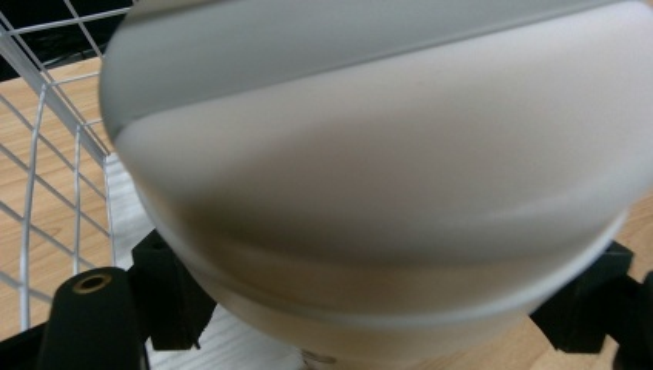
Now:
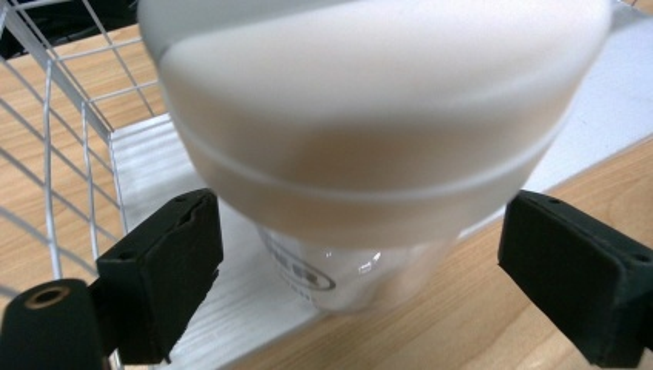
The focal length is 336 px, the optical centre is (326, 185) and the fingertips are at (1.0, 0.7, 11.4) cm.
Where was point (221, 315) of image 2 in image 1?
[212, 356]
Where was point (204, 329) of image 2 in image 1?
out of view
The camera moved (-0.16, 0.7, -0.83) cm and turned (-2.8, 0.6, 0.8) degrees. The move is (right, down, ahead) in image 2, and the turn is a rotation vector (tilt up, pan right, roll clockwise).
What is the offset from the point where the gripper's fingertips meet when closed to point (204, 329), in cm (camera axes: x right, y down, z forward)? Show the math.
In image 1: out of view, so can't triangulate
Depth: about 13.5 cm
Right of the camera = (x - centre x) * depth / focal length = (204 - 326) * 13.5 / 336 = -4.9 cm
Down from the camera = (y - centre y) * depth / focal length = (329 - 185) * 13.5 / 336 = 5.8 cm
Offset = (right, down, depth) - fingertips = (-4.9, 5.8, 13.5) - (1.0, 0.7, 11.4) = (-5.9, 5.1, 2.1) cm
Between the fingers? no
